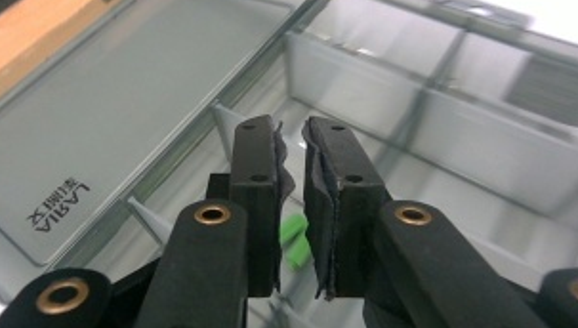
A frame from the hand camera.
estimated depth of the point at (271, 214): 8.1 centimeters
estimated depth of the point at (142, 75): 22.5 centimeters
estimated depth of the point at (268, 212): 8.1 centimeters
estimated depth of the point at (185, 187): 18.6 centimeters
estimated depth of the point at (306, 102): 20.9 centimeters
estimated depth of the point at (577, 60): 17.2 centimeters
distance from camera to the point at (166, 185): 18.7 centimeters
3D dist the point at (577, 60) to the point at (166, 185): 17.9 centimeters
